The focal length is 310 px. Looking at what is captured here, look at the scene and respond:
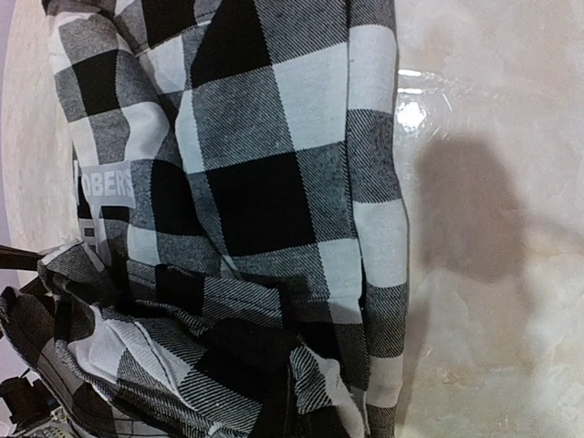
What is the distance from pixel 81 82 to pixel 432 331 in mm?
240

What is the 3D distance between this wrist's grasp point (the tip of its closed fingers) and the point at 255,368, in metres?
0.019

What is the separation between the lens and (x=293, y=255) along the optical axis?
130 mm

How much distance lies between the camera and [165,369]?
0.105 metres

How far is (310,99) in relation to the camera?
0.116 m

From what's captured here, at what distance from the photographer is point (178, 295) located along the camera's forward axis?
14.3 cm

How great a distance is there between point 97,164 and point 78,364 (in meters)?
0.124

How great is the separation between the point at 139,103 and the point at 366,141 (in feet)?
0.394

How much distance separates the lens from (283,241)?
0.430ft

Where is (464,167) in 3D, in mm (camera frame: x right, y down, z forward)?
(68, -20, 111)

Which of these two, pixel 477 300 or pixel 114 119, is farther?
pixel 114 119

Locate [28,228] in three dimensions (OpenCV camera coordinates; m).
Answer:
(-0.384, 0.016, 0.338)

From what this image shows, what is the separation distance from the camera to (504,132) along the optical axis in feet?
0.331

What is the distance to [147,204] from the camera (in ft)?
0.485

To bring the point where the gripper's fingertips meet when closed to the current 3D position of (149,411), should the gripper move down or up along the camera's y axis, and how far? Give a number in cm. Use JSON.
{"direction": "down", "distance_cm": 4.2}

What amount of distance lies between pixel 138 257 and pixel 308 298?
99 mm

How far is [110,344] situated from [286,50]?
0.502ft

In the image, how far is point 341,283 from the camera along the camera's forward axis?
12.5 cm

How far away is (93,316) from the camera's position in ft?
0.455

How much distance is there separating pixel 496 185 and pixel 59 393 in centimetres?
27.6

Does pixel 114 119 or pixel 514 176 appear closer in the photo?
pixel 514 176

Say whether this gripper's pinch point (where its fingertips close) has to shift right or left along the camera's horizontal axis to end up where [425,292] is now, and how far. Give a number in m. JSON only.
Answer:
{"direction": "right", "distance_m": 0.058}

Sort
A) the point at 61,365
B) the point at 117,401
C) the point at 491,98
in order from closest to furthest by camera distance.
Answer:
the point at 491,98 < the point at 117,401 < the point at 61,365

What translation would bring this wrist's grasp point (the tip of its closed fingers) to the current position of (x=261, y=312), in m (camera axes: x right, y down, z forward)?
(-0.014, -0.016, 0.024)

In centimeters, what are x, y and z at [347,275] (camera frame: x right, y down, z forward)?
(2.2, 2.3, 12.4)

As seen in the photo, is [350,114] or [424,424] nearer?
[350,114]

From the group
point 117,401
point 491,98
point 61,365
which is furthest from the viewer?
point 61,365
